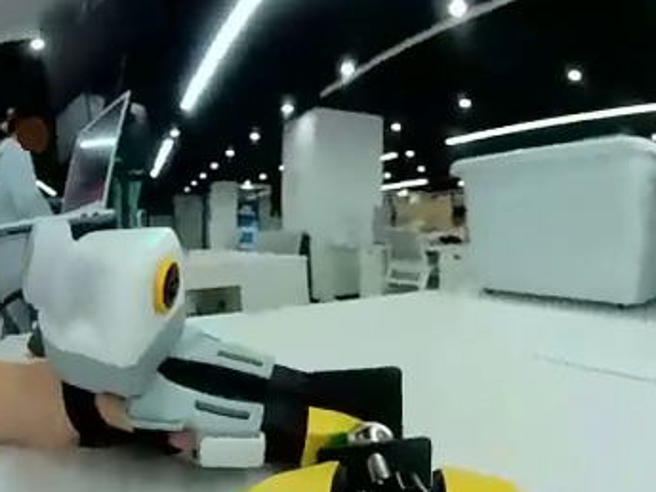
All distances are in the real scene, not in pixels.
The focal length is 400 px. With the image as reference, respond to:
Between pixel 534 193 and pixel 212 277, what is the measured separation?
163.7cm

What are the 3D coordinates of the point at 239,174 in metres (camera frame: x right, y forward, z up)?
(-1.228, 5.384, 0.981)

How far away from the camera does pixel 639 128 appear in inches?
147.18

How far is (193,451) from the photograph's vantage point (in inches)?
6.70

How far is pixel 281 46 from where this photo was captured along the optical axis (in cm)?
378.7

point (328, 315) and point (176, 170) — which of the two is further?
point (176, 170)

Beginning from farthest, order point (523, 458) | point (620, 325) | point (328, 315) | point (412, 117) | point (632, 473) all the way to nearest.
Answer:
point (412, 117)
point (328, 315)
point (620, 325)
point (523, 458)
point (632, 473)

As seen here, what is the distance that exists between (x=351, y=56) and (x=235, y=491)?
4370 millimetres

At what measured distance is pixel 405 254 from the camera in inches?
134.48

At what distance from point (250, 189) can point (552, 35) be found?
414.9cm

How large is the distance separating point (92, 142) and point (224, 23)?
2.601m

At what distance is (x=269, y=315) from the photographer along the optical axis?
638 millimetres

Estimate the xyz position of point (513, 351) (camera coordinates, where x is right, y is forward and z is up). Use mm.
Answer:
(192, 377, -110)

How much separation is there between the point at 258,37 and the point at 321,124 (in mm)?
1346

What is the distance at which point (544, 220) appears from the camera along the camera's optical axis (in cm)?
63.9

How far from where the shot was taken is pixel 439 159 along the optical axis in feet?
16.285

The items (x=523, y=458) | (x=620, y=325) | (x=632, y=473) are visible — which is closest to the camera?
(x=632, y=473)

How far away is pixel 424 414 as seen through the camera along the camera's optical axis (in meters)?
0.254

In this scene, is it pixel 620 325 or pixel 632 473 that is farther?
pixel 620 325

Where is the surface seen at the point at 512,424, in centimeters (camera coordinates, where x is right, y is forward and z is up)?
(11.7, 22.3, -11.6)

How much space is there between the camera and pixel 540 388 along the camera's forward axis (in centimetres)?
27.3

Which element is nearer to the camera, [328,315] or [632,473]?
[632,473]

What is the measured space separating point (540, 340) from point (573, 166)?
333 mm
